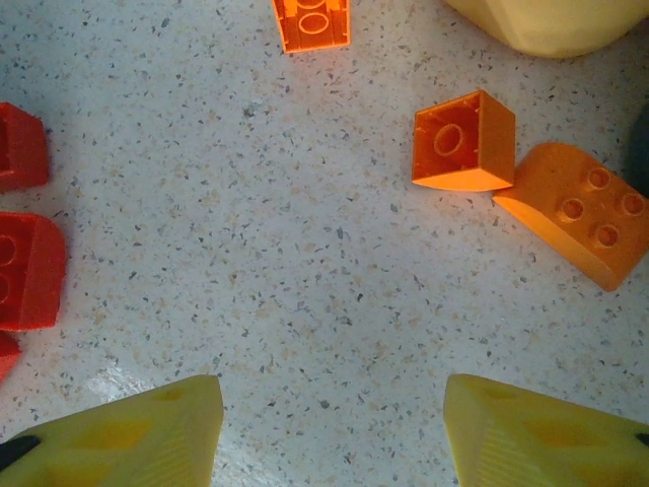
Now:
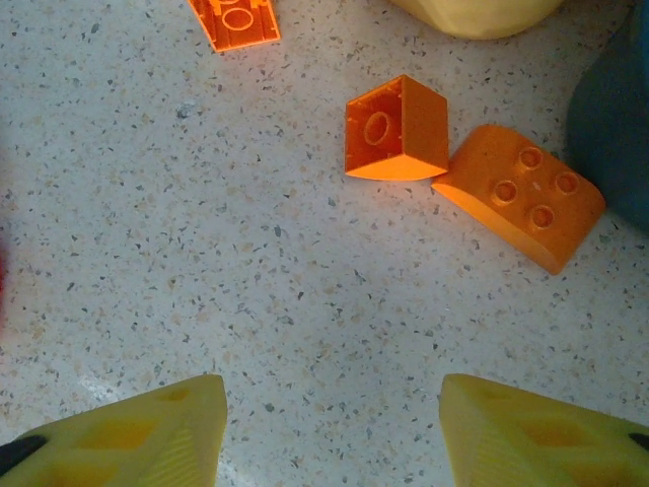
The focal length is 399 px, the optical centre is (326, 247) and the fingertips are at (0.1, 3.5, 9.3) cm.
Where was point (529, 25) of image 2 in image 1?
[599, 47]
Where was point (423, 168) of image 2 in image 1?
[491, 182]
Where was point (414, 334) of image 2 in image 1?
[469, 340]
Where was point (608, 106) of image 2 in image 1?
out of view
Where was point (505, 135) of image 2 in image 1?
[572, 153]
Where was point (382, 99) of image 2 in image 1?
[456, 112]
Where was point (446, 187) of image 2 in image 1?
[509, 200]
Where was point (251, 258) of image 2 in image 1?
[313, 258]
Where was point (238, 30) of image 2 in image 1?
[312, 33]
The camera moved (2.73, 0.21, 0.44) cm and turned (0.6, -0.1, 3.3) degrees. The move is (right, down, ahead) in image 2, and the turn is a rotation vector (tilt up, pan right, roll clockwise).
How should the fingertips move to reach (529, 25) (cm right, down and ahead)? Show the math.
In image 1: (599, 47)
Lens distortion: small
Without the rotation = (599, 47) rotated by (-0.6, 0.1, -3.3) degrees = (587, 37)
Disparity in x = 587 - 529 = 58 px
Pixels from centre = 587 - 326 = 261 px
Depth = (focal length × move right - pixels from centre × move ahead) / disparity = (399 × 2.73 - 261 × 0.44) / 58 = (1089.27 - 114.84) / 58 = 974.43 / 58 = 16.8 cm
Right of the camera ≈ 8.7 cm
Down from the camera ≈ -9.5 cm
Offset = (right, down, depth) - fingertips = (8.7, -9.5, 16.8) - (0.1, 3.5, 9.3) = (8.6, -13.0, 7.5) cm
Between the fingers? no
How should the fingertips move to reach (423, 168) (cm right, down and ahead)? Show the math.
In image 1: (491, 182)
Lens distortion: small
Without the rotation = (491, 182) rotated by (-0.6, 0.1, -3.3) degrees = (488, 177)
Disparity in x = 488 - 423 = 65 px
Pixels from centre = 488 - 326 = 162 px
Depth = (focal length × move right - pixels from centre × move ahead) / disparity = (399 × 2.73 - 162 × 0.44) / 65 = (1089.27 - 71.28) / 65 = 1017.99 / 65 = 15.7 cm
Right of the camera = (x - centre x) × depth / focal length = (423 - 326) × 15.7 / 399 = 3.8 cm
Down from the camera = (y - centre y) × depth / focal length = (168 - 247) × 15.7 / 399 = -3.1 cm
Offset = (right, down, depth) - fingertips = (3.8, -3.1, 15.7) - (0.1, 3.5, 9.3) = (3.7, -6.6, 6.4) cm
Between the fingers? no
